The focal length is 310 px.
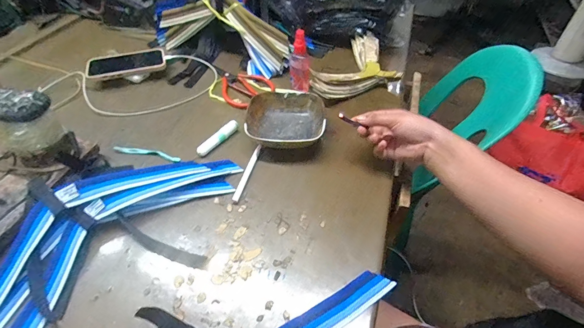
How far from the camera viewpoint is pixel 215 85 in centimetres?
64.4

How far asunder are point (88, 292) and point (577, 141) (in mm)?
1493

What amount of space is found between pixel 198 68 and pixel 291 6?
261 millimetres

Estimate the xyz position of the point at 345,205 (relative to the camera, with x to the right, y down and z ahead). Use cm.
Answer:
(7.6, 6.0, 44.9)

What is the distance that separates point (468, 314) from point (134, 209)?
1.105 metres

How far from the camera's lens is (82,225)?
397 millimetres

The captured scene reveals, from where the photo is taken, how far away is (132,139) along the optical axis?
0.534m

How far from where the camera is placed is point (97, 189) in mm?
418

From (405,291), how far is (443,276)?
148mm

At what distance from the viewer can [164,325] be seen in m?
0.315

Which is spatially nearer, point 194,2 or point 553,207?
point 553,207

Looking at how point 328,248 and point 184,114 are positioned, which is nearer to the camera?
point 328,248

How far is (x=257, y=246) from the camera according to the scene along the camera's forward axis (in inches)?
15.78

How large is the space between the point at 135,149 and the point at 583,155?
1413mm

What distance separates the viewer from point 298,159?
51.4 centimetres

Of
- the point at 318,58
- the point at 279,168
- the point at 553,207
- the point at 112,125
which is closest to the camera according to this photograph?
the point at 553,207

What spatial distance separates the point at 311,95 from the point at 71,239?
1.340 ft

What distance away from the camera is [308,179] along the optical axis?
0.484 m

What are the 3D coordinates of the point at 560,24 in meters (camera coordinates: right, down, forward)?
(1.714, -0.895, 2.007)

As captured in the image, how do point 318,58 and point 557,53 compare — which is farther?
point 557,53

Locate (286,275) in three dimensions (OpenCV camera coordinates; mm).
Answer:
(-7, 133, 375)

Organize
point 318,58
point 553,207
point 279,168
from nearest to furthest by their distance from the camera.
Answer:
point 553,207 → point 279,168 → point 318,58

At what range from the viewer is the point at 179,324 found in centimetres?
31.9
